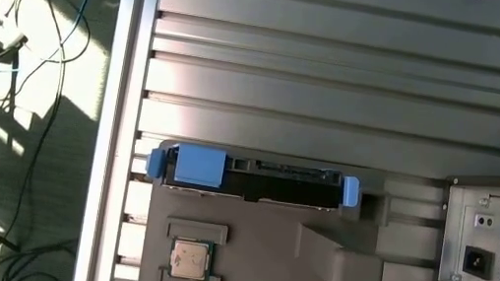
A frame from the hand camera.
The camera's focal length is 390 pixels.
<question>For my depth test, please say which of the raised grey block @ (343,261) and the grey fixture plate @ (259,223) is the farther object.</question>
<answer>grey fixture plate</answer>
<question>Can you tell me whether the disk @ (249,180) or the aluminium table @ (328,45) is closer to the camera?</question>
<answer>disk</answer>
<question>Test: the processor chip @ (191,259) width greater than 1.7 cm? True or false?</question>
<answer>true</answer>
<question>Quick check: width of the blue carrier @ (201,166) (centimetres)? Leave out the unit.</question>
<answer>2.4</answer>
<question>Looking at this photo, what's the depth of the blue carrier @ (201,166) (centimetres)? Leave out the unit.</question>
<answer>21.5</answer>
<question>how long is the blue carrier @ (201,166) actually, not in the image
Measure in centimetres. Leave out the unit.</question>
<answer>11.6</answer>
